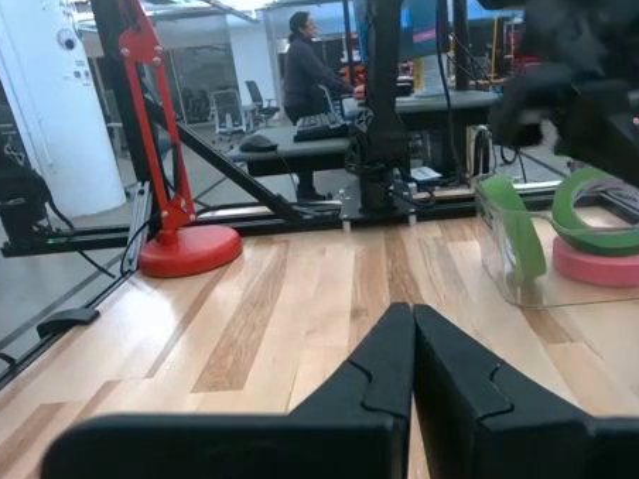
distance from camera to the pink roll @ (610,260) (cm)? Return JSON.
Answer: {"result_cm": 46.0}
quick q: the surface at (132,386) under 33 cm from the cam? Return JSON.
Answer: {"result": false}
Is the separation between the surface at (54,23) and the camera under 560 cm? Return JSON.
Answer: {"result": true}
Estimate the distance between the camera and the surface at (30,442). Measure in cm. Return JSON.
Answer: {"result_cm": 37.5}
Report the point-to-point distance between the surface at (54,23) and the pink roll @ (610,260). Measure in cm. Return JSON.
Answer: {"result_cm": 375.6}
Does the surface at (608,133) or the surface at (50,60) sit farther from the camera? Return JSON.
Answer: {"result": "surface at (50,60)"}
